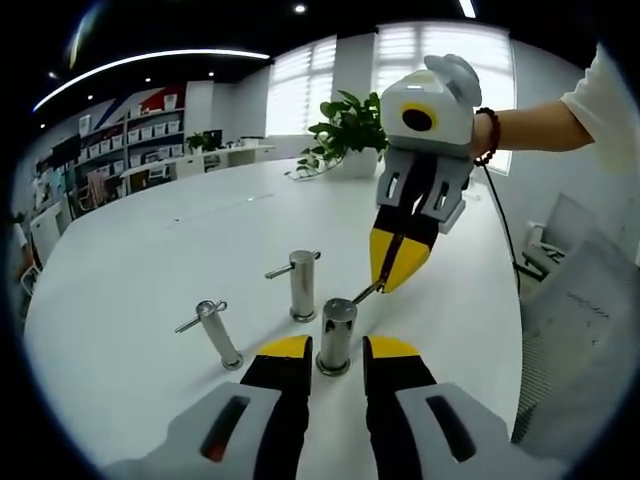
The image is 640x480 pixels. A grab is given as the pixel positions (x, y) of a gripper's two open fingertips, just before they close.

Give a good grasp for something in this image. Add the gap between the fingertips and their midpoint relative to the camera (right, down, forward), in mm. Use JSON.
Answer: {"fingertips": [[203, 372], [226, 310]], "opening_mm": 56, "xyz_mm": [-81, 65, 118]}

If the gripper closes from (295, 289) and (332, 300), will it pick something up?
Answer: No

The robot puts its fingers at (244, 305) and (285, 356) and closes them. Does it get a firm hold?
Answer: No

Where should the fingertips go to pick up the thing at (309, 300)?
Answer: [[276, 279], [321, 302]]

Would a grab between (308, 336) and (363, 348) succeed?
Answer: Yes

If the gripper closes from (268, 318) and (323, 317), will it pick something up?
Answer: No

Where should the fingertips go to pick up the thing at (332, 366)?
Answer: [[306, 342], [366, 338]]

